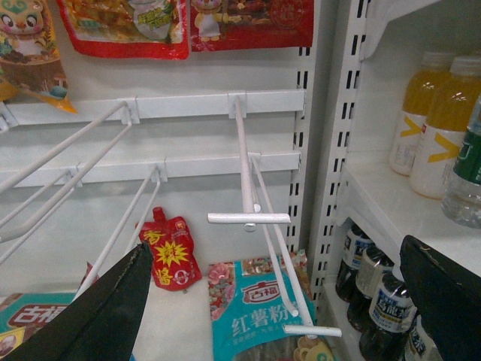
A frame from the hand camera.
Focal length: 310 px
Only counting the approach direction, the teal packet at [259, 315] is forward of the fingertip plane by 24.6 centimeters.
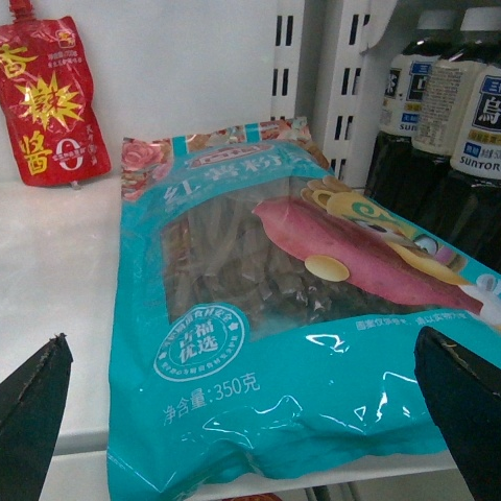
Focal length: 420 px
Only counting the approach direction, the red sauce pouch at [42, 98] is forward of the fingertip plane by 35.1 centimeters.
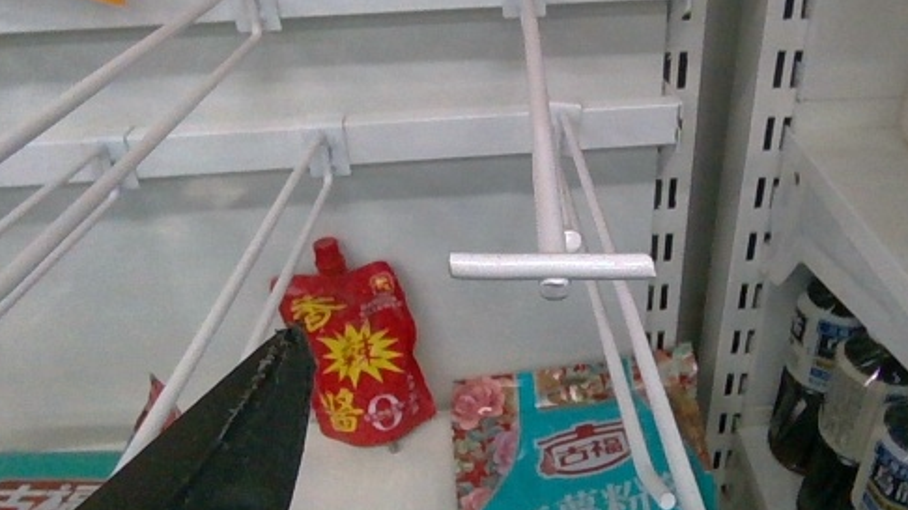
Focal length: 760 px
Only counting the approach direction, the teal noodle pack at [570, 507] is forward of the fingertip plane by 24.7 centimeters.
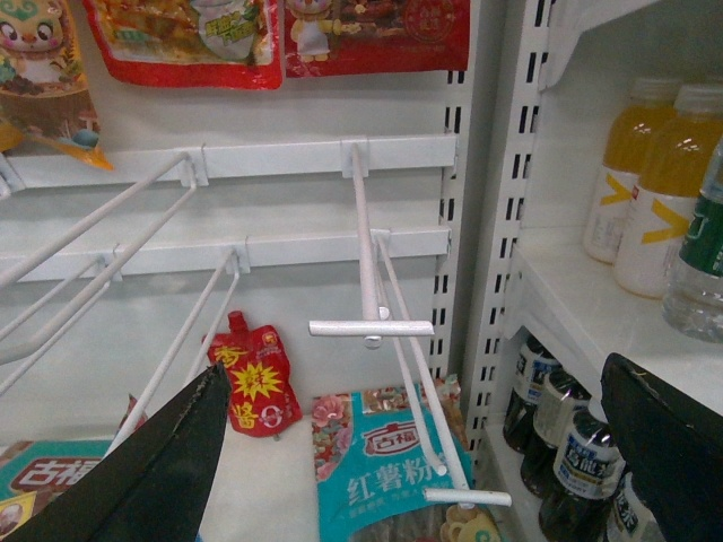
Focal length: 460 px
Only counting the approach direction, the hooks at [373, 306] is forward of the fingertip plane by 6.0 centimeters.
